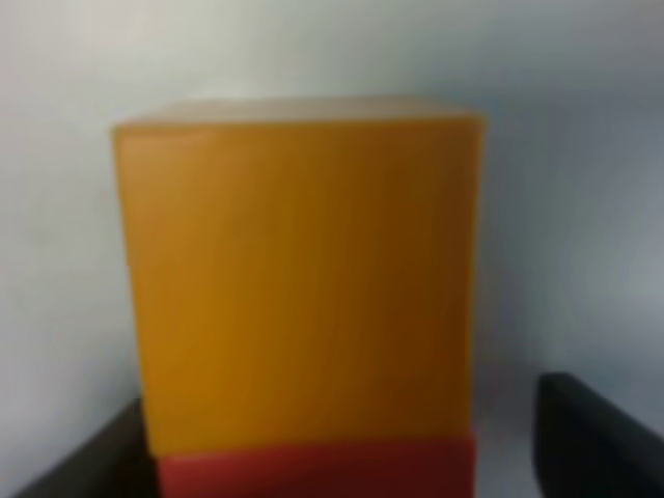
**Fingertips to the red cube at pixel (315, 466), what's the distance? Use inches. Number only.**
1.5

